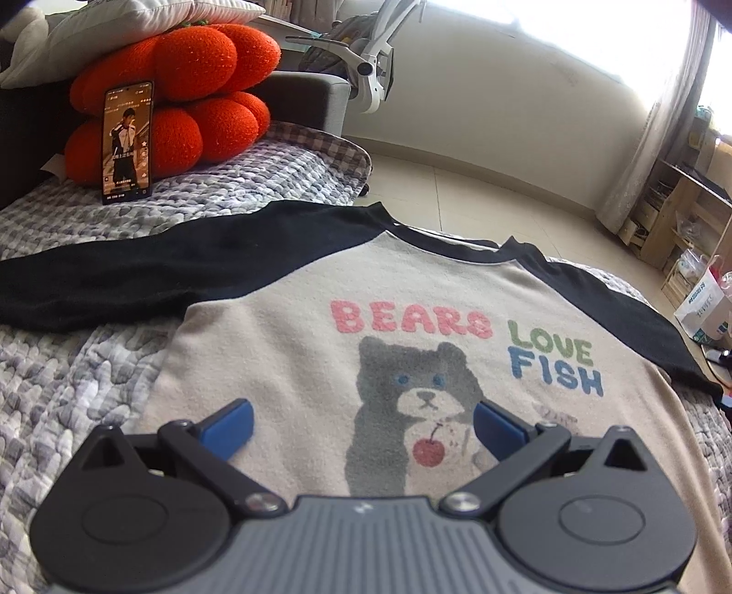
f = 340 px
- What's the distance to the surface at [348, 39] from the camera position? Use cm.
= 100.4
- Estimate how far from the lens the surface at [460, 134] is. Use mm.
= 1883
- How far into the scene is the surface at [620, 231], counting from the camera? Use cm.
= 180.2
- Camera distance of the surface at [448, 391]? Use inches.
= 7.4
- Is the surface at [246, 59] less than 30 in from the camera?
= Yes
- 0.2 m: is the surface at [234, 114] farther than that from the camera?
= Yes
